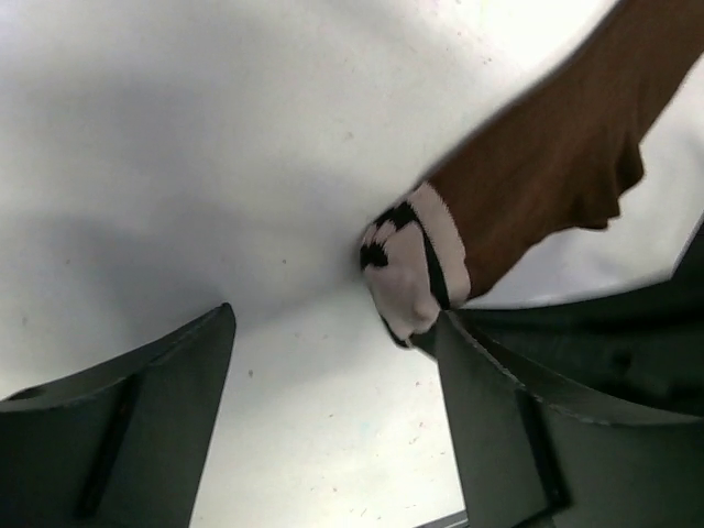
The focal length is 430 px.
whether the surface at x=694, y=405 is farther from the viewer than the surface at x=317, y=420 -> nope
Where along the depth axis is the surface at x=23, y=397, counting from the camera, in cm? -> 7 cm
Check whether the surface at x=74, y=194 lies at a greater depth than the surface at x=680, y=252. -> nope
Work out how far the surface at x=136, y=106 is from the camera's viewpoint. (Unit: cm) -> 11 cm
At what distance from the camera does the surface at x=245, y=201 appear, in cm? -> 13 cm
